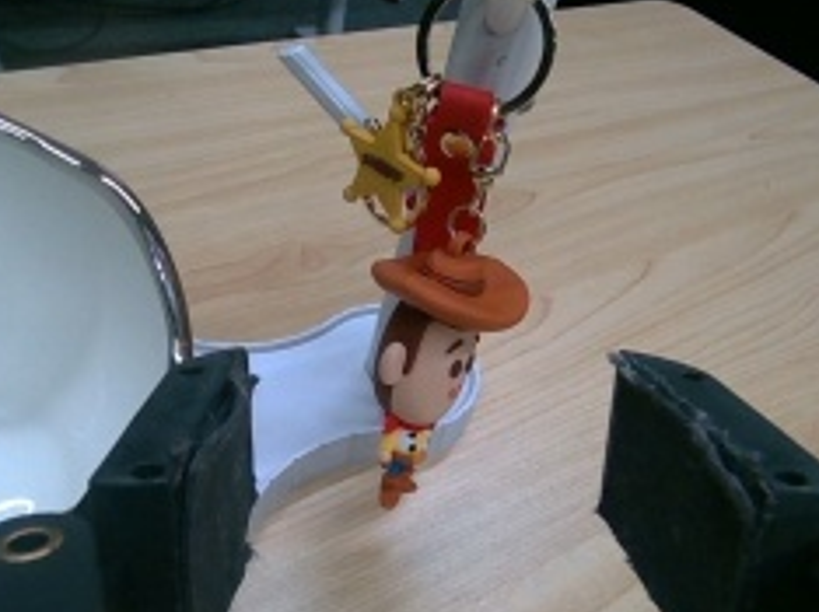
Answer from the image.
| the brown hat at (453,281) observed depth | 18 centimeters |
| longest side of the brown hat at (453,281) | 3 centimeters |
